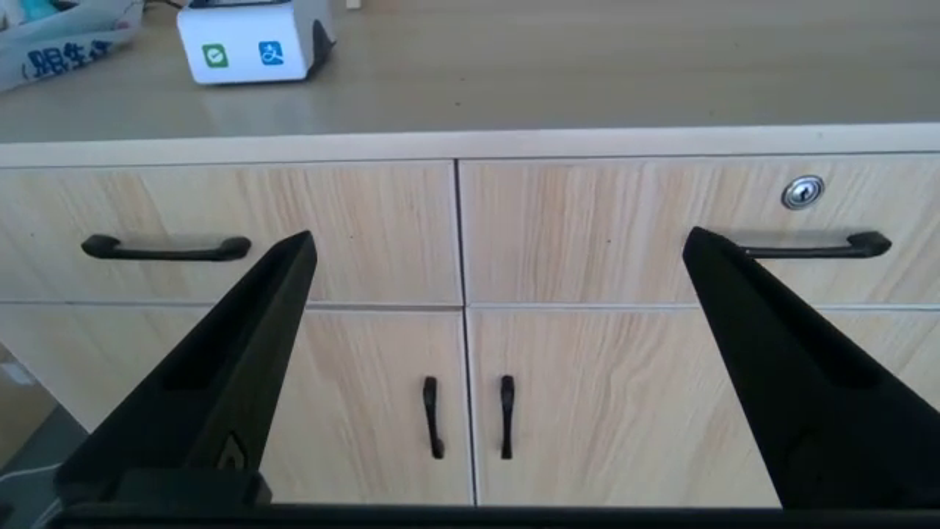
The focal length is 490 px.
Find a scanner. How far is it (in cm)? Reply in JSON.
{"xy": [251, 40], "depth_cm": 35.2}
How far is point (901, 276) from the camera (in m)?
0.348
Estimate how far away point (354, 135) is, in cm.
29.6
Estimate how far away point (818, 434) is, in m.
0.077
